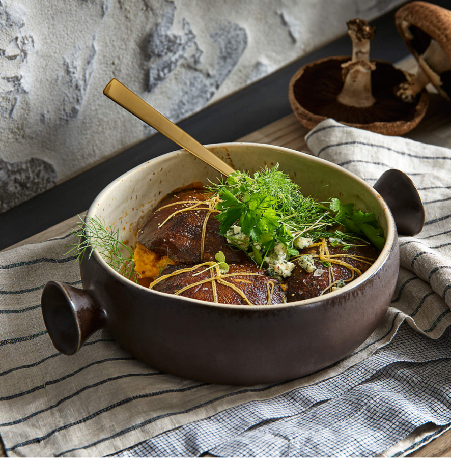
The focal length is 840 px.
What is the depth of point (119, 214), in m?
0.656
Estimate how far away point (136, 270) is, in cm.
63.3
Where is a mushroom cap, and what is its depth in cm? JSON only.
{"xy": [329, 85], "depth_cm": 88.7}
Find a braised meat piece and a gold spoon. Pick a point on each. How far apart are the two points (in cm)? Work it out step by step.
Braised meat piece: pixel (223, 290), depth ~ 56.9 cm
Gold spoon: pixel (162, 124), depth ~ 64.6 cm
Difference across the image ~ 13.1 cm
Depth difference = 64.6 - 56.9 = 7.7 cm
Distance = sqrt(difference across the image**2 + depth difference**2) = sqrt(13.1**2 + 7.7**2) = 15.2 cm
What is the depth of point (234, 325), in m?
0.530
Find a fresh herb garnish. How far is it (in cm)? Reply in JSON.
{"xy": [285, 214], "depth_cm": 63.7}
